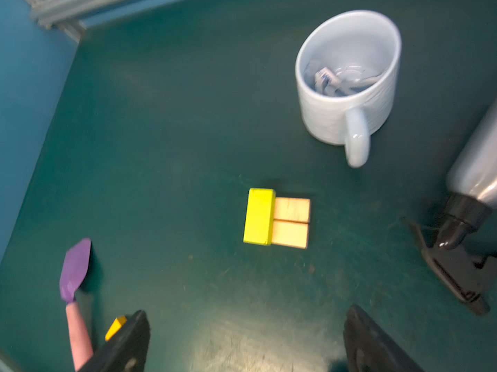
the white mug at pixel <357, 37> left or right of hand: right
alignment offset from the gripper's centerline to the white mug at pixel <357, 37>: 5.0 in to the right; 4.3 in up
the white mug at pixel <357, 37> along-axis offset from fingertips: 8.8 in
